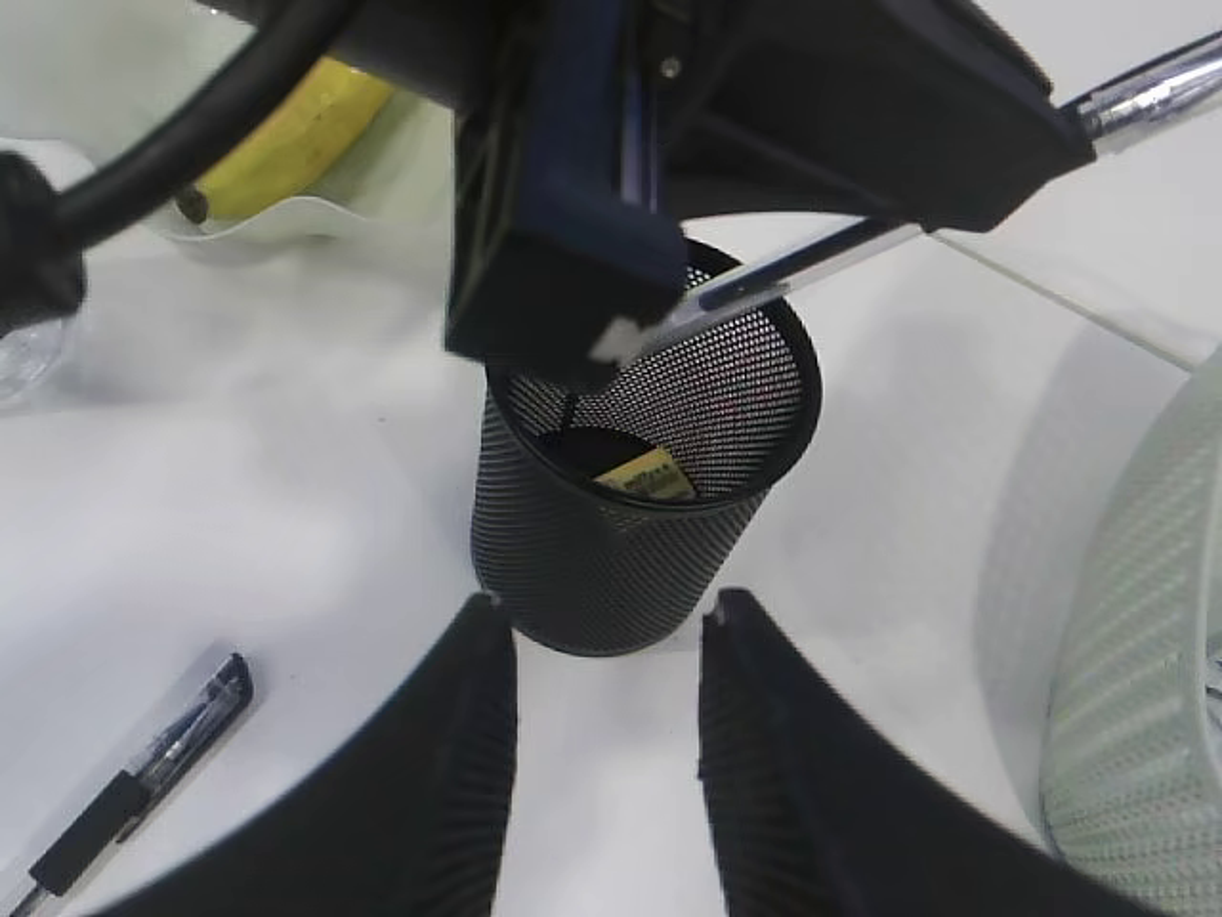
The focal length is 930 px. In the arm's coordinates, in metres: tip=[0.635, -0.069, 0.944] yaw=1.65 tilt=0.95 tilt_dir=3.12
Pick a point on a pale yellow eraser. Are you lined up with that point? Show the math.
Pale yellow eraser: at (646, 474)
Spot straight below the gripper: (518, 800)
Gap right in the image ≈ 0.038 m
Gap up in the image ≈ 0.097 m
Image right, in the arm's axes = (cos(yaw), sin(yaw)) = (cos(1.65), sin(1.65)) = (-0.079, 0.997)
Image up, in the arm's axes = (-sin(yaw), cos(yaw)) = (-0.997, -0.079)
Move = gap right × image right + gap up × image up = 0.038 × (-0.079, 0.997) + 0.097 × (-0.997, -0.079) = (-0.100, 0.030) m
Goal = tip + move = (0.635, -0.069) + (-0.100, 0.030) = (0.535, -0.039) m
Length of the move = √((-0.100)² + 0.030²) = 0.104 m
Lined up (within 0.02 m)? 0.104 ≥ 0.02, so no
